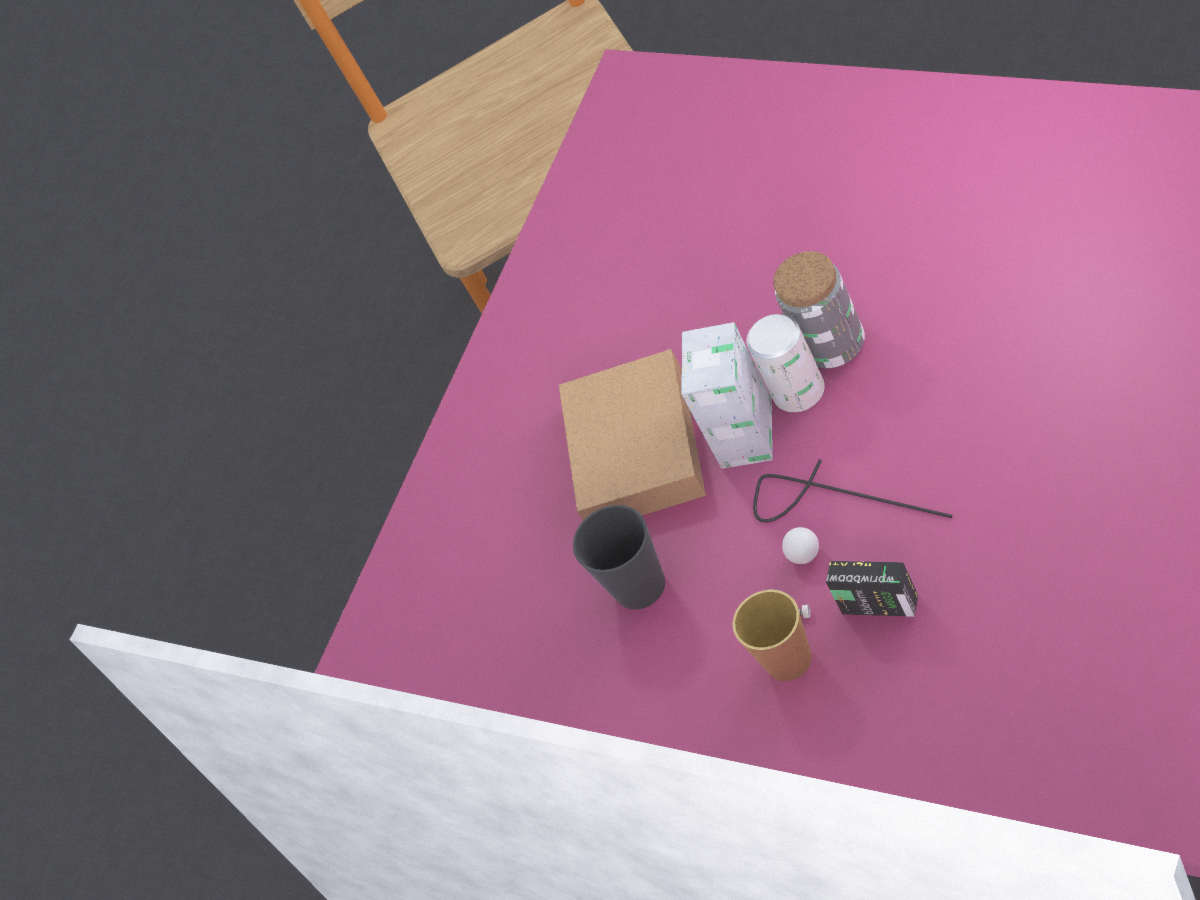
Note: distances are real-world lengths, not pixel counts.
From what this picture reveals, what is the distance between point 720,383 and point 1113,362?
0.465m

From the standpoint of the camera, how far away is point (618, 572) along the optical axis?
297.2cm

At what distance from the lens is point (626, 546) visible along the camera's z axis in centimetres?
306.8

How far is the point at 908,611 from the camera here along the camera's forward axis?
2.921 meters

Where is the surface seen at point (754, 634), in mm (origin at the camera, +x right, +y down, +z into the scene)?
(176, 210, 2931)

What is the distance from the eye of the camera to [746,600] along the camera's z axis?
2.902 metres

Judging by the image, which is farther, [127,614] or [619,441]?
[127,614]

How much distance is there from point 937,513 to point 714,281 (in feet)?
1.613

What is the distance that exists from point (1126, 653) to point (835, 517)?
1.310ft

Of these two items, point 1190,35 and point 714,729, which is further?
point 1190,35

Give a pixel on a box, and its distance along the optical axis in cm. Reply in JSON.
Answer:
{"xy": [872, 588], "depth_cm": 289.4}

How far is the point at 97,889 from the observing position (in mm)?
4166

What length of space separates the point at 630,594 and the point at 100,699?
5.386 feet

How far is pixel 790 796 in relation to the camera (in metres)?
2.375

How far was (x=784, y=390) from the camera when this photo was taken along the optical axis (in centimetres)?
310.3

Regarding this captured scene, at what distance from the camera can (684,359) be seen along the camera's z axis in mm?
3036

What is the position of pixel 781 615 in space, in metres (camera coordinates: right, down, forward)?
(0.206, 0.188, 2.928)
